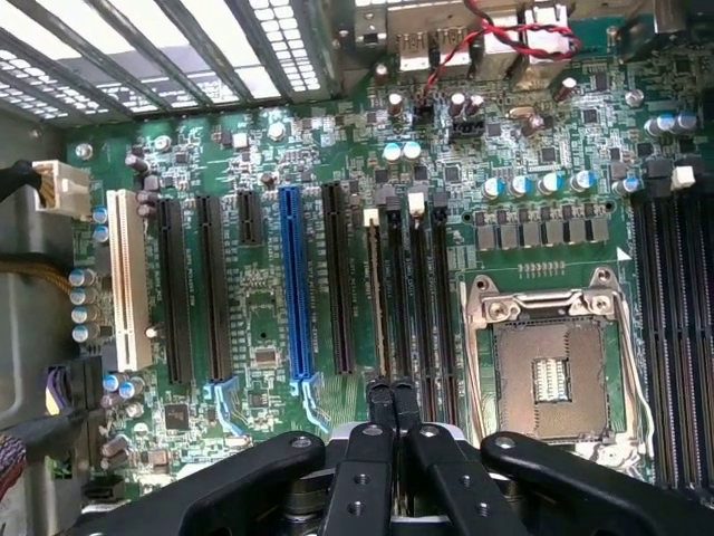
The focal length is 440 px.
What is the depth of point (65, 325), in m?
0.22
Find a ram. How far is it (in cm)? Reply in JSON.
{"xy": [378, 297], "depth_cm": 20.7}
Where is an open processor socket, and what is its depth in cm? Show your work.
Position in the image: (546, 374)
Opposite edges: (468, 377), (635, 367)
Apparent size = √((635 - 468)² + (377 - 367)²) = 167 px
Actual size ≈ 7.8 cm
Depth = focal length × actual size / apparent size = 440 × 7.8 / 167 = 20.6 cm
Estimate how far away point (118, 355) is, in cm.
20.4
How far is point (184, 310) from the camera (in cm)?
21.6
